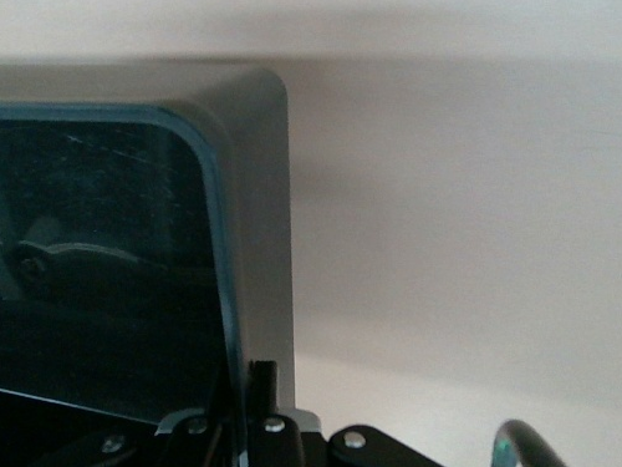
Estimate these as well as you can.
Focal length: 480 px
What's the distance to point (334,253) from the camera position?
[1] 410 millimetres
[2] 818 millimetres
1
Which of these is closer to the viewer: the box wall at pixel (250,223) or point (204,441)?
[1] point (204,441)
[2] the box wall at pixel (250,223)
1
what is the distance from camera to point (617,260) minus the distance to point (120,97)
[1] 364 millimetres
[2] 230 millimetres
[3] 145 millimetres
2
I'd like the distance from the camera to point (67,339).
[1] 160 millimetres
[2] 314 millimetres
2
Would point (249,279) be farther from the viewpoint than point (163,135)?
[1] No
[2] Yes
1
What's the distance between the box wall at pixel (250,223) and point (204,441)?
[1] 60 millimetres
[2] 111 millimetres
[3] 32 millimetres
1
